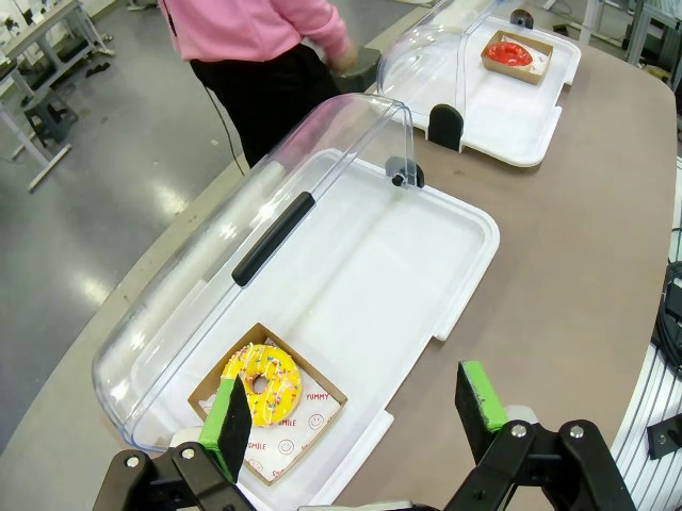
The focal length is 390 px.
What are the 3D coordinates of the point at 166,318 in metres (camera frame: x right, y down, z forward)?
(-0.146, 0.049, 0.301)

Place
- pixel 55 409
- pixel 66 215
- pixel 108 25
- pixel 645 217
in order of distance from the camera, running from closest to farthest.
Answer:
pixel 645 217 < pixel 55 409 < pixel 66 215 < pixel 108 25

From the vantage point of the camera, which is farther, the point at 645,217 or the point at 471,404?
the point at 645,217

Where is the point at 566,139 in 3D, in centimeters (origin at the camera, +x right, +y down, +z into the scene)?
(38.2, -20.5, 55.2)

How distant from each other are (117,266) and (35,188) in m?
1.392

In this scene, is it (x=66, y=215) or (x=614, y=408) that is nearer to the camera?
(x=614, y=408)

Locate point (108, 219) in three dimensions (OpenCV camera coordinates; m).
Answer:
(-1.305, -0.233, 1.895)

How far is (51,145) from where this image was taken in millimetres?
2463

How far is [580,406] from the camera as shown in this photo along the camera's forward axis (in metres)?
0.367

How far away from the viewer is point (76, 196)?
6.766 feet

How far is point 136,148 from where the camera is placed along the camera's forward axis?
2161 mm

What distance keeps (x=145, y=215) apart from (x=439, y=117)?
1.769 m

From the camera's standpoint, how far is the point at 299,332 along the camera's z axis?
0.462 m

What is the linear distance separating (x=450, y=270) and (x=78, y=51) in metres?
4.725

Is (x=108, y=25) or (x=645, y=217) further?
(x=108, y=25)

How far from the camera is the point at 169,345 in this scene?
0.942ft

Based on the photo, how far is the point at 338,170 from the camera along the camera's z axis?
346mm

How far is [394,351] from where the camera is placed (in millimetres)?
434

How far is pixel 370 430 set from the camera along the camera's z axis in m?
0.378

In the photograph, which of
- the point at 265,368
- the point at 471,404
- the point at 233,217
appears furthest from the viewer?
the point at 265,368

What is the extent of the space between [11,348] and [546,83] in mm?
2591

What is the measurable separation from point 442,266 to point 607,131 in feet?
1.430

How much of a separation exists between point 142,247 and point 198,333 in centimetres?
171.6
